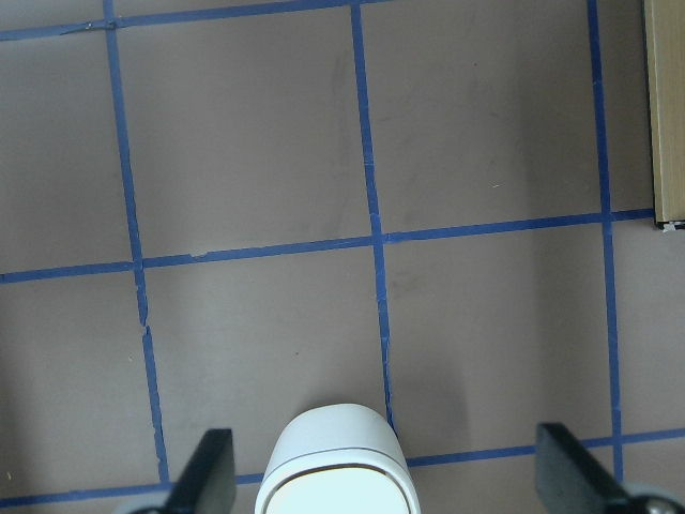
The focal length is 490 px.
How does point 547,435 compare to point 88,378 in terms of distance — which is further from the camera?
point 88,378

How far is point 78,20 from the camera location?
47.6cm

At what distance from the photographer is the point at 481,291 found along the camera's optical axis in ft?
1.668

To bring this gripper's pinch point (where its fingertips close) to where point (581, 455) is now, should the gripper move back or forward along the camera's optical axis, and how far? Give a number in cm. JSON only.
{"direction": "back", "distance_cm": 3.6}

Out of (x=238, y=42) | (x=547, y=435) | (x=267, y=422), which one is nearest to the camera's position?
(x=547, y=435)

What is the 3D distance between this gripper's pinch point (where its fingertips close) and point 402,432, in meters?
0.386

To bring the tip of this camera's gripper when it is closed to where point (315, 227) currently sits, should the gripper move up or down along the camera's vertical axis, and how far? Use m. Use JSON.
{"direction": "up", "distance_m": 0.086}

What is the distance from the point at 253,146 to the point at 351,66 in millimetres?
124

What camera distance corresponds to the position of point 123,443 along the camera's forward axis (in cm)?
51.6

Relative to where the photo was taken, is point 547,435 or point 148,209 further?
point 148,209

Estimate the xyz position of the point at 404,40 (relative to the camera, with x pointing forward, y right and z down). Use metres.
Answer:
(0.485, 0.054, -0.209)

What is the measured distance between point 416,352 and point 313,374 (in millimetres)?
110

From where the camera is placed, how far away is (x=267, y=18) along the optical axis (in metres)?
0.480

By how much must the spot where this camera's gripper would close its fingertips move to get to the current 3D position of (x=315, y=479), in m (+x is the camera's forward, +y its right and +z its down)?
(0.228, -0.037, 0.117)

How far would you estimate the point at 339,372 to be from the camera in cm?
51.4

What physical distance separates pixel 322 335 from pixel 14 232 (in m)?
0.325

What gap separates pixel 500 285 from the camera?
1.667ft

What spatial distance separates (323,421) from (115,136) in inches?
13.53

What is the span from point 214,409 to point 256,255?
0.168 meters

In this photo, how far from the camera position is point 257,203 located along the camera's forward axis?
1.627 ft

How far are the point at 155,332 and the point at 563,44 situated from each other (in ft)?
1.643

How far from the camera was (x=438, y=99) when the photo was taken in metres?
0.490

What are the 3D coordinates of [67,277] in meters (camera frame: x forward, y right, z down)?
(0.498, -0.283, 0.024)

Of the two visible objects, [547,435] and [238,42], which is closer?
[547,435]

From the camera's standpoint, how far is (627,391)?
0.521 metres

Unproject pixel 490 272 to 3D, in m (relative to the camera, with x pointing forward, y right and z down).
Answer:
(0.507, 0.145, 0.019)

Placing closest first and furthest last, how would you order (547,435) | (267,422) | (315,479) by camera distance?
(547,435), (315,479), (267,422)
